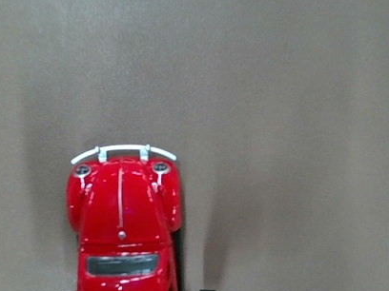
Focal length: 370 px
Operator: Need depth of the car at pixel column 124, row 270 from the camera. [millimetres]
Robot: About 121 millimetres.
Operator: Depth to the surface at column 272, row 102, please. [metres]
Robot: About 0.157 metres.
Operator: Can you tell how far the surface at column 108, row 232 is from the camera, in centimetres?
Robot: About 12.4 centimetres.
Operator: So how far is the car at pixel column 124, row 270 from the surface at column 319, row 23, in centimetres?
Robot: About 12.3 centimetres.
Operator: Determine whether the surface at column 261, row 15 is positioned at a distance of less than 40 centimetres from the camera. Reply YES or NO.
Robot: YES.
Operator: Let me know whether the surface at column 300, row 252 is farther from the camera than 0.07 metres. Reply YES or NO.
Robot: YES.
